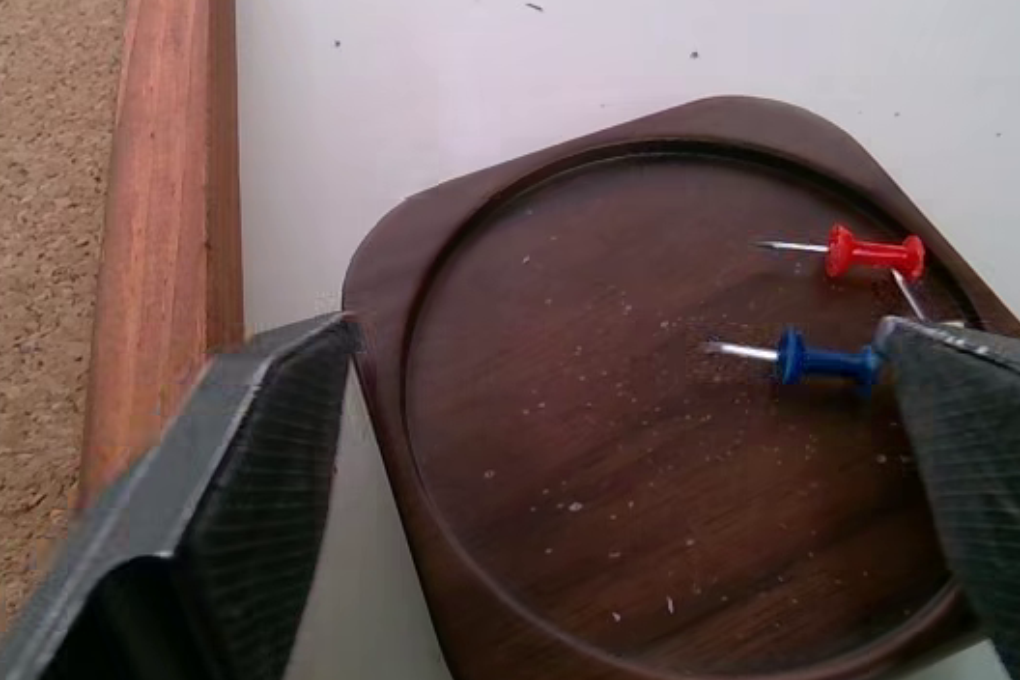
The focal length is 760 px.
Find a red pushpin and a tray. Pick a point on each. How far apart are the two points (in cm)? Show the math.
Red pushpin: pixel (845, 252), depth ≈ 11.8 cm
Tray: pixel (679, 553), depth ≈ 9.4 cm
Offset in the image plane ≈ 5.0 cm
Depth offset = 11.8 - 9.4 = 2.4 cm
Total distance = √(offset in the image plane² + depth offset²) = √(5.0² + 2.4²) = 5.5 cm
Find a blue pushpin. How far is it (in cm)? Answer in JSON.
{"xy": [798, 360], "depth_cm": 11.0}
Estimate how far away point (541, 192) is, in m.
0.130
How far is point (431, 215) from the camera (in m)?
0.127
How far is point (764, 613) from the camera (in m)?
0.089
